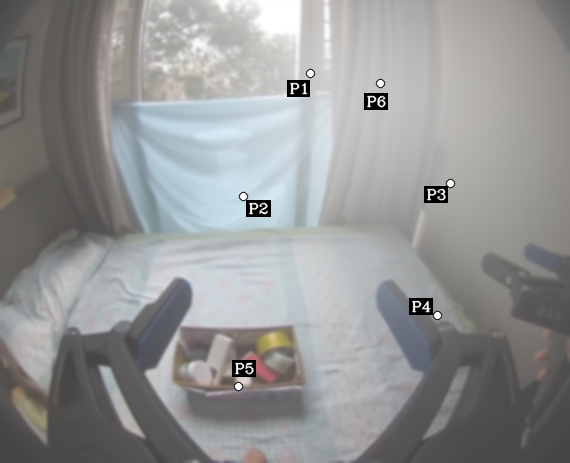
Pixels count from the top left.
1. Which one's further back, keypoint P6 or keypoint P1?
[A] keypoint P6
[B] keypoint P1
B
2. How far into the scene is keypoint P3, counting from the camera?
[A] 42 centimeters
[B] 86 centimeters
B
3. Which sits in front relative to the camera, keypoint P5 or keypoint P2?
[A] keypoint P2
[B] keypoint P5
B
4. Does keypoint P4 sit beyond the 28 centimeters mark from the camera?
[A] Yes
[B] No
A
